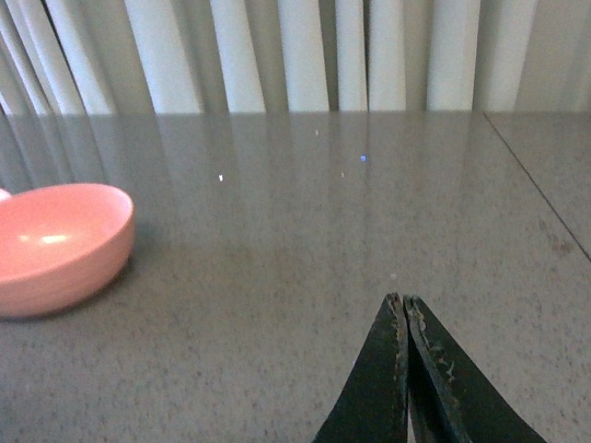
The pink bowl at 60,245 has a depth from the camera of 37.8 cm.
